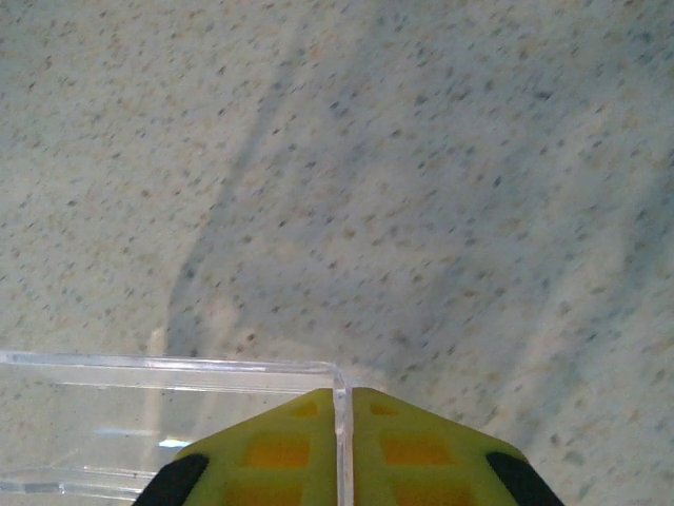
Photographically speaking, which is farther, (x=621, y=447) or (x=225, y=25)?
(x=225, y=25)

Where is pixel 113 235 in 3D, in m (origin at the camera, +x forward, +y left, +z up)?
(0.177, 0.097, 0.009)

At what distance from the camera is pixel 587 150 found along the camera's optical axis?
0.13 meters

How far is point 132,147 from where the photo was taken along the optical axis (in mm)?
179

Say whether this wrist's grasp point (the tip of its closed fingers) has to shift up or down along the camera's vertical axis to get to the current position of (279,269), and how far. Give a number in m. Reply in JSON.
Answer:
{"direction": "up", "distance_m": 0.030}

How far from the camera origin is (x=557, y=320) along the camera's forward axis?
13.0 cm

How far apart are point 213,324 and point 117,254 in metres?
0.06

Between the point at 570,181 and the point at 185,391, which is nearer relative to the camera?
the point at 570,181

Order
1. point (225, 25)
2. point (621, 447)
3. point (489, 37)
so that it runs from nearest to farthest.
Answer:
point (621, 447) < point (489, 37) < point (225, 25)

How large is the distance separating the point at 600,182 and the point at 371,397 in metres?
0.10

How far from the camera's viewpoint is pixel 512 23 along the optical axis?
0.465 feet

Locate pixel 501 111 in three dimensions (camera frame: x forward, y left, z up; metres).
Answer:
(0.140, -0.056, 0.050)

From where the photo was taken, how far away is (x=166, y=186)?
0.566 feet

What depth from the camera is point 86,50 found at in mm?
191

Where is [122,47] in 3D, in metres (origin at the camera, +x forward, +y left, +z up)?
(0.185, 0.098, 0.095)

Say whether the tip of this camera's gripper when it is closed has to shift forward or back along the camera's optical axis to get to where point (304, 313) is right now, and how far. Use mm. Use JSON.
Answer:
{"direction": "forward", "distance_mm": 59}

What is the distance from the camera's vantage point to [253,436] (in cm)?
6.9

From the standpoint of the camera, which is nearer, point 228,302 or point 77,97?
point 228,302

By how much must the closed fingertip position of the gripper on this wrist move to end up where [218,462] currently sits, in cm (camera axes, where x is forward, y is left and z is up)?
(-3.2, 1.9, 0.4)

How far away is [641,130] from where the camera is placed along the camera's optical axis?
0.13 metres

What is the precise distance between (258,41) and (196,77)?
1.21 inches

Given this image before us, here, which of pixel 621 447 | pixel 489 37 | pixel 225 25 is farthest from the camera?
pixel 225 25

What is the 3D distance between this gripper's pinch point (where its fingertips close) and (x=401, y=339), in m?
0.05

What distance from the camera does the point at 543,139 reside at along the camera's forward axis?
136mm

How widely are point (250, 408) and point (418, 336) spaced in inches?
2.71

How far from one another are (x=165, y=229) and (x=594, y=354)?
16.3cm

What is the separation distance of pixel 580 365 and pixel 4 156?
0.26m
